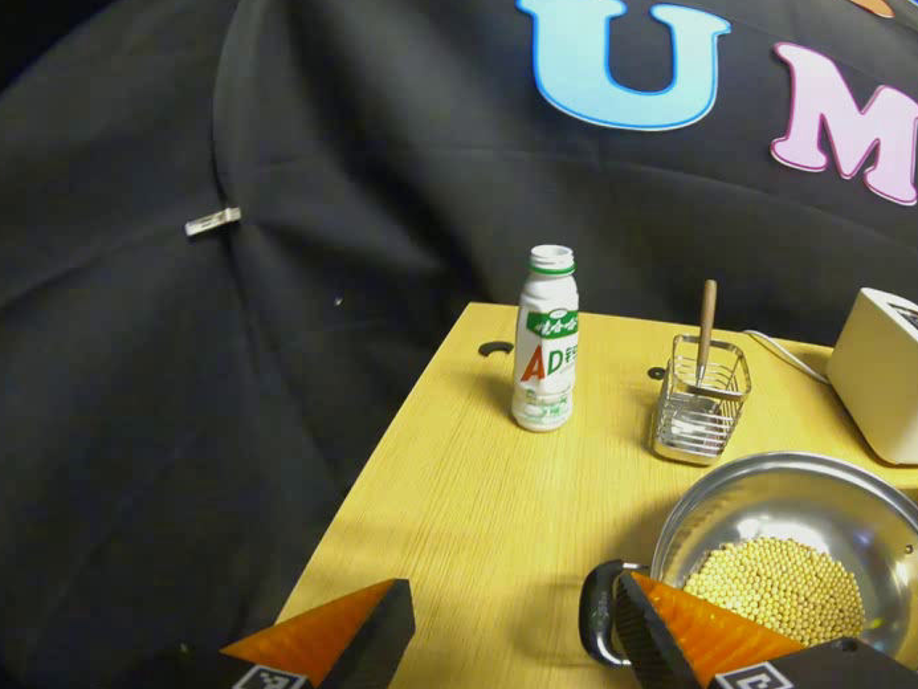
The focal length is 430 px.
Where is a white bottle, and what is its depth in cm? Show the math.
Location: (547, 357)
Opposite edges: (515, 336), (579, 340)
Apparent size = √((579 - 515)² + (340 - 336)²) = 64 px
Real size ≈ 5.5 cm
Distance from the camera = focal length · real size / apparent size = 430 · 5.5 / 64 = 37.0 cm
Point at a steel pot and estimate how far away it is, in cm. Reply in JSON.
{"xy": [865, 522], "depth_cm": 27.8}
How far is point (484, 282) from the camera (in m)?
0.690
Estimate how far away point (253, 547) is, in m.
0.582
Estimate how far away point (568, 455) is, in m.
0.406
